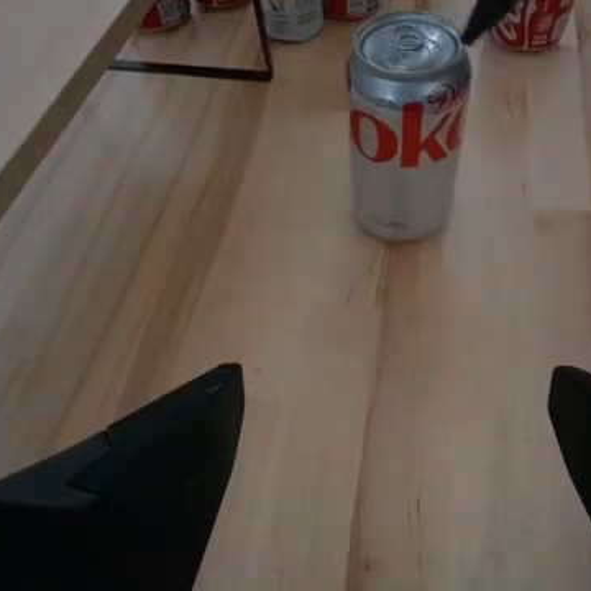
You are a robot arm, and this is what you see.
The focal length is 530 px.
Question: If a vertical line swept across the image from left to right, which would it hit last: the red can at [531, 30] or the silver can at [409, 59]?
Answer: the red can

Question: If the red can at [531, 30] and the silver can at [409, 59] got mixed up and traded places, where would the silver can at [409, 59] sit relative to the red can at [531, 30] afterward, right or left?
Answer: right

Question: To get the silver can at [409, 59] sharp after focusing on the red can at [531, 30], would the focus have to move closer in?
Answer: yes

